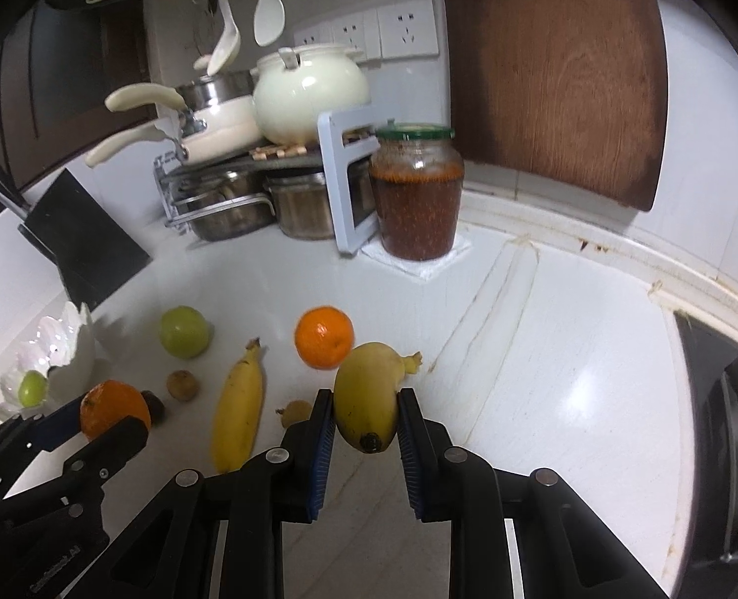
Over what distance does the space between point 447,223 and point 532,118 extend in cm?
17.0

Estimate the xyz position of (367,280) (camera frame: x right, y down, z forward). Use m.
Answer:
(-0.002, -0.020, 0.321)

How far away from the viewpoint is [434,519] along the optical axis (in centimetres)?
6.2

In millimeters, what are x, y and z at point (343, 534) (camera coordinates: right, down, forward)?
(-14, 130, 132)

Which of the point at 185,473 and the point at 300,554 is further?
the point at 300,554

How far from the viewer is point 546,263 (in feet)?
1.061

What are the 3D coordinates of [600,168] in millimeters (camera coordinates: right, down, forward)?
(260, -153, 246)

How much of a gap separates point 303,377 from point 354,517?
4.53 inches

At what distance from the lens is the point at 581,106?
0.721ft

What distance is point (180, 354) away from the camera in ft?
0.772

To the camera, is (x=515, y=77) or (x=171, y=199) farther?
(x=171, y=199)

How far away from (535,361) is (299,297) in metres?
0.231

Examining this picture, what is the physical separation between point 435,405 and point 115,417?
196mm

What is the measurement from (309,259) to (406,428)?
0.995 feet

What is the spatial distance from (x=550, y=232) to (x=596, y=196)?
0.280 feet

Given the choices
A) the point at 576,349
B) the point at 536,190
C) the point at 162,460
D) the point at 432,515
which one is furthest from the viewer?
the point at 536,190

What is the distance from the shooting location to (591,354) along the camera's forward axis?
0.212 m

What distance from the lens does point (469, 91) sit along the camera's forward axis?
289 mm

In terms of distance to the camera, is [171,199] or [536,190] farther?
[171,199]

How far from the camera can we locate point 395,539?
5.01 inches

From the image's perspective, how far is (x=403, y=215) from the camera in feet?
0.993

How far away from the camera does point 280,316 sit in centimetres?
28.7

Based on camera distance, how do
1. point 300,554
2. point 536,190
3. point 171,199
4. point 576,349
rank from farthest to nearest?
point 171,199 → point 536,190 → point 576,349 → point 300,554
